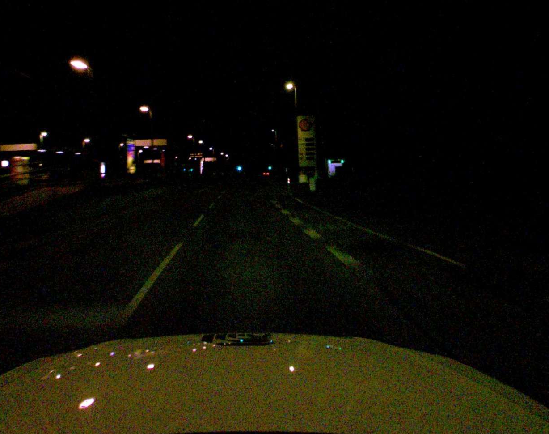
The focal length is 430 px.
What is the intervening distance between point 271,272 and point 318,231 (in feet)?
14.5

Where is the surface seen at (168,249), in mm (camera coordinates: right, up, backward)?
(-2063, -624, -8407)

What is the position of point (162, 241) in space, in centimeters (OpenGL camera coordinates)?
(-244, -52, -928)

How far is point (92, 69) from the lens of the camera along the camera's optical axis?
44.9 feet

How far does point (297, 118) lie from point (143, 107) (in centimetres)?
1775

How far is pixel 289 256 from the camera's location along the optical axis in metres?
7.61

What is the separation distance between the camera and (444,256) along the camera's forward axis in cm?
717

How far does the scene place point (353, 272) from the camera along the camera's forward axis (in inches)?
252

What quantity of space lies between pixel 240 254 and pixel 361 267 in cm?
214

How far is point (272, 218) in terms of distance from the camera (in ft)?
46.1

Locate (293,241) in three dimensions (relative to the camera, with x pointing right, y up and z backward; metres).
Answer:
(0.39, -0.49, -9.18)

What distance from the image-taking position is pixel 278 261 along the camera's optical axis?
714cm

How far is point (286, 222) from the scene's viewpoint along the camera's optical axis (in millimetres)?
12758

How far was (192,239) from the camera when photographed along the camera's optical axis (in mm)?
9611

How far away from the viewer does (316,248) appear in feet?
27.0

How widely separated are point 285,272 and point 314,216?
791cm

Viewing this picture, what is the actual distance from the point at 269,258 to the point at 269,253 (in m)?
0.51
